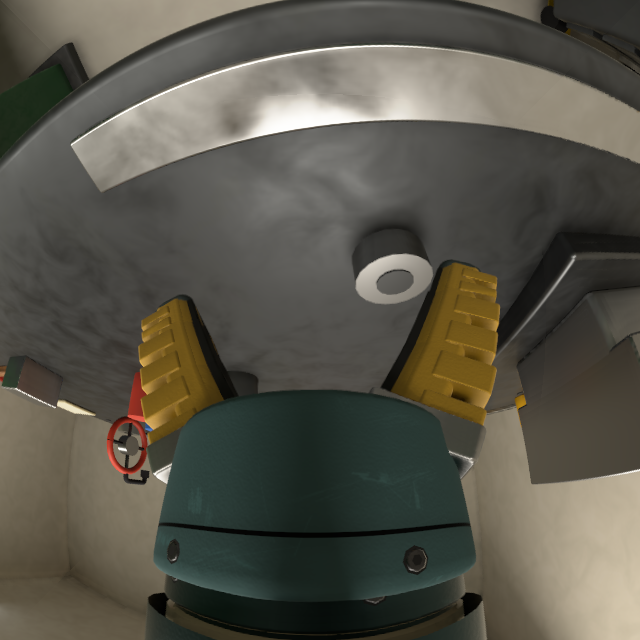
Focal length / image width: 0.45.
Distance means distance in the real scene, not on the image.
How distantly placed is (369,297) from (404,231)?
69 mm

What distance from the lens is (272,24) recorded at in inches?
3.68

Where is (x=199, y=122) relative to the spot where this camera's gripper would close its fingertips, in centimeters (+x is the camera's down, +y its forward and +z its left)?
(-10.9, 0.9, 6.7)

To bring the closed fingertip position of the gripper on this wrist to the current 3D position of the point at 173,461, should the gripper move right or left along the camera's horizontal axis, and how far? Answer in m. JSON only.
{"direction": "left", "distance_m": 0.028}

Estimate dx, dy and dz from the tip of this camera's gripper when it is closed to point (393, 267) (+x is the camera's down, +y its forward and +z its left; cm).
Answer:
(-3.9, 11.0, -6.2)

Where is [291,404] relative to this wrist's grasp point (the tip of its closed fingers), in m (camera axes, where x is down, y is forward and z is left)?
(0.018, -0.074, 0.002)

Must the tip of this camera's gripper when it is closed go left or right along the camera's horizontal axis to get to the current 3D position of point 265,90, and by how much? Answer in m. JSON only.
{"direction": "left", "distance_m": 0.027}

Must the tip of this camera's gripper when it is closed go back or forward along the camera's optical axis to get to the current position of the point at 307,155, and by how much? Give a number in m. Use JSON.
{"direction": "forward", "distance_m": 0.054}

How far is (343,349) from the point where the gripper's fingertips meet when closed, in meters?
0.32

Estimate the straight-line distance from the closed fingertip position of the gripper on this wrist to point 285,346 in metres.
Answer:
0.30

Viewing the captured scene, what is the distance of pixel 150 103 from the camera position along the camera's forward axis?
11.0cm

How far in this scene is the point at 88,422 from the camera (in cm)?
461.3

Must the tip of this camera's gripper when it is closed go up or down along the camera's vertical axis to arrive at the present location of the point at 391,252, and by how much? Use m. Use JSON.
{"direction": "up", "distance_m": 0.049}

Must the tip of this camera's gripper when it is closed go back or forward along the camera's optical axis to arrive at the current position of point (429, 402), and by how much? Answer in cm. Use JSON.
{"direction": "back", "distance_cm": 5.9}

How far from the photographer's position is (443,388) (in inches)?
2.43

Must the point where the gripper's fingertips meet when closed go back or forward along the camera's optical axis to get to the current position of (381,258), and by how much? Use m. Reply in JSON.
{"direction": "forward", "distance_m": 0.100}

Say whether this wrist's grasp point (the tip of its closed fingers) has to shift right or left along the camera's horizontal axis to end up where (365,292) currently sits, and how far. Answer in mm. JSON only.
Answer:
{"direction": "right", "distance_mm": 43}

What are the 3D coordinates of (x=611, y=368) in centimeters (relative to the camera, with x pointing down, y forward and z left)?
(5.6, 20.5, -33.4)

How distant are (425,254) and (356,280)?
0.06 m

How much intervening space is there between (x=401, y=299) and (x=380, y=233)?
0.07m
